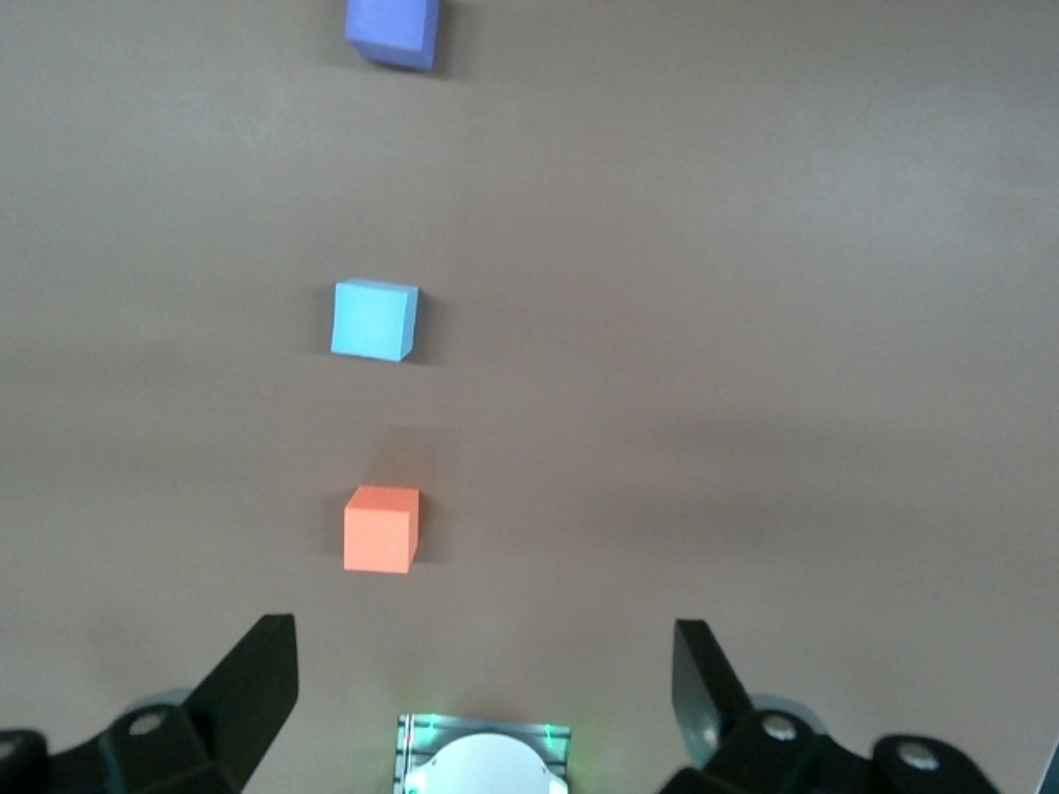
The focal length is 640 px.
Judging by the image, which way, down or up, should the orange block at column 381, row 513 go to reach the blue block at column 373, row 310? up
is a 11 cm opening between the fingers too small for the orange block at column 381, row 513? no
